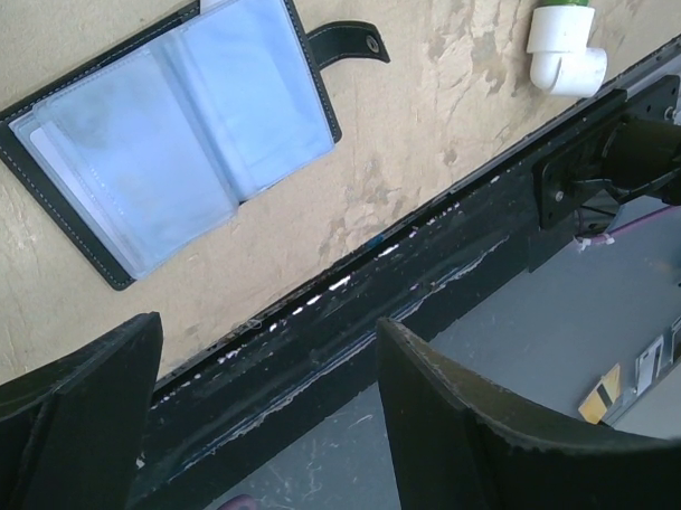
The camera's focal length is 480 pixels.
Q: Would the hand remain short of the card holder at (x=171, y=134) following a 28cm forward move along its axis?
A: No
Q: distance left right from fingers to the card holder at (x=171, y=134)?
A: I'd say 5.0cm to the left.
